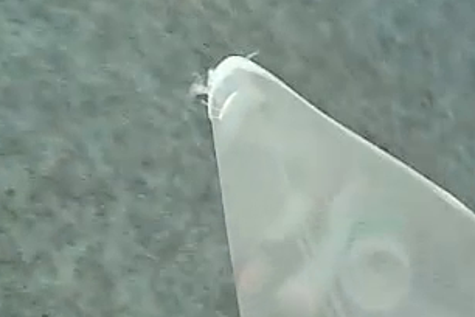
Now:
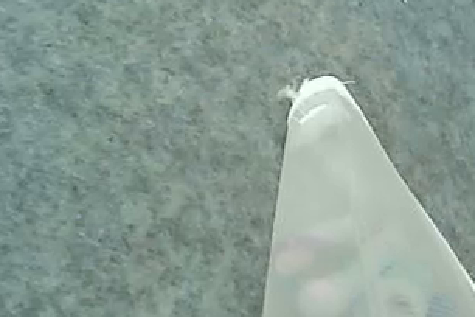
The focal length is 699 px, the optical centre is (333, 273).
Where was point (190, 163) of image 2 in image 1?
[66, 113]
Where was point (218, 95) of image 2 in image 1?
[81, 36]
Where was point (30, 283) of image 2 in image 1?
out of view
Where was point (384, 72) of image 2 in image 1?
out of view
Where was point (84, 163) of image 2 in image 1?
out of view
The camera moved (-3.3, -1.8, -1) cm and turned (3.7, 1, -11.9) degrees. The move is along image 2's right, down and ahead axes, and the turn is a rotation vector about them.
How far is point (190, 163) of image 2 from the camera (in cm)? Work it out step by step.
Match in image 1: (66, 113)
Lens distortion: small
Corrected for the turn = (66, 113) rotated by (-3.7, -1, 11.9) degrees = (90, 107)
Shift in x = 90 - 190 = -100 px
Pixels from centre = 90 - 333 = -243 px
Depth = (focal length * move right - pixels from centre * move ahead) / shift = (699 * (-3.3) - (-243) * (-1)) / (-100) = (-2306.7 - 243) / (-100) = -2549.7 / (-100) = 25.5 cm
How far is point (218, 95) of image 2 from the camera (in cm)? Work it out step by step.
Match in image 1: (81, 36)
Lens distortion: small
Corrected for the turn = (81, 36) rotated by (-3.7, -1, 11.9) degrees = (122, 37)
Shift in x = 122 - 218 = -96 px
Pixels from centre = 122 - 333 = -211 px
Depth = (focal length * move right - pixels from centre * move ahead) / shift = (699 * (-3.3) - (-211) * (-1)) / (-96) = (-2306.7 - 211) / (-96) = -2517.7 / (-96) = 26.2 cm
